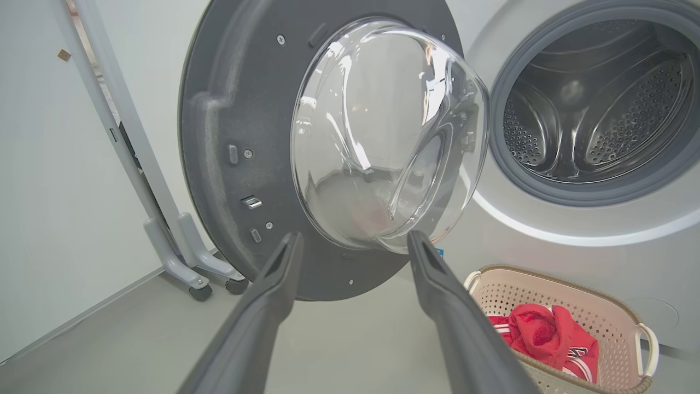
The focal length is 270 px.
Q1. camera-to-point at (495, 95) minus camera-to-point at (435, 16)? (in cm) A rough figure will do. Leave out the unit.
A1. 11

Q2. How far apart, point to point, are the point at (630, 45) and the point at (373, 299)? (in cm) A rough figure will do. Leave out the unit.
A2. 66

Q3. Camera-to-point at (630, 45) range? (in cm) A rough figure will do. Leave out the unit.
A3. 36

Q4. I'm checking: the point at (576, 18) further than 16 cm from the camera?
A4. yep

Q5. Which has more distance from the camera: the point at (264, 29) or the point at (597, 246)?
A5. point at (597, 246)

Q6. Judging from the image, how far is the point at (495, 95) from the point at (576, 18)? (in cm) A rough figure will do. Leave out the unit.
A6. 15

